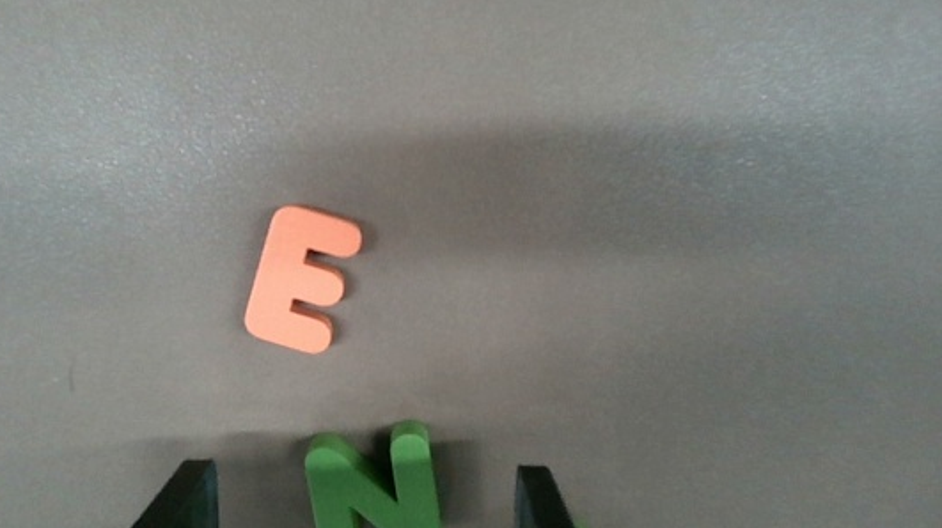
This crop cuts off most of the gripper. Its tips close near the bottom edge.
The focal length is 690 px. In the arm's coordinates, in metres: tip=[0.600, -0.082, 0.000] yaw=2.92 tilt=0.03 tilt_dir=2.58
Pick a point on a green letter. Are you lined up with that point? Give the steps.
Green letter: at (345, 491)
Going straight down, the gripper lands at: (364, 511)
Error right in the picture ≈ -0.004 m
Error up in the picture ≈ 0.005 m
Picture right, in the arm's axes = (cos(yaw), sin(yaw)) = (cos(2.92), sin(2.92)) = (-0.976, 0.220)
Picture up, in the arm's axes = (-sin(yaw), cos(yaw)) = (-0.220, -0.976)
Move = error right × picture right + error up × picture up = -0.004 × (-0.976, 0.220) + 0.005 × (-0.220, -0.976) = (0.003, -0.006) m
Target = tip + move = (0.600, -0.082) + (0.003, -0.006) = (0.603, -0.088) m
Distance to move = √(0.003² + (-0.006)²) = 0.007 m
Lined up (within 0.02 m)? 0.007 < 0.02, so yes
